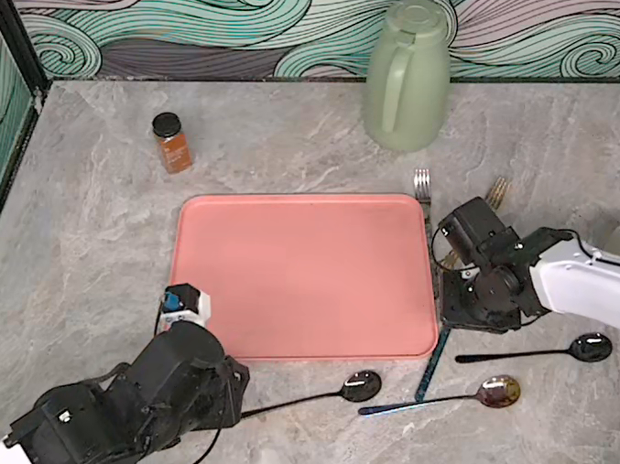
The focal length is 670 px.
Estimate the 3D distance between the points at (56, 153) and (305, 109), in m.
0.434
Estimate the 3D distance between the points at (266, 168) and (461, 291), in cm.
41.0
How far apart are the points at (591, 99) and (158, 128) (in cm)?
76.9
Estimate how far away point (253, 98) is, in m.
1.218
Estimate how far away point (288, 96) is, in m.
1.219
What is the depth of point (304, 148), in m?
1.139
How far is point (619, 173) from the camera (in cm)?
110.9
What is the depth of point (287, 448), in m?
0.828
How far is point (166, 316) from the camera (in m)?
0.698
